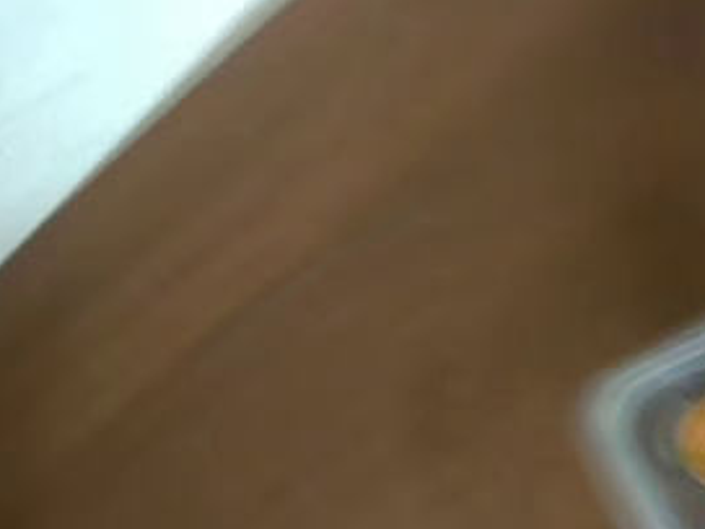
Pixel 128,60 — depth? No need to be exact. 0.53 m
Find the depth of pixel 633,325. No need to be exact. 0.43 m
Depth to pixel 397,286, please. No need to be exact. 0.49 m
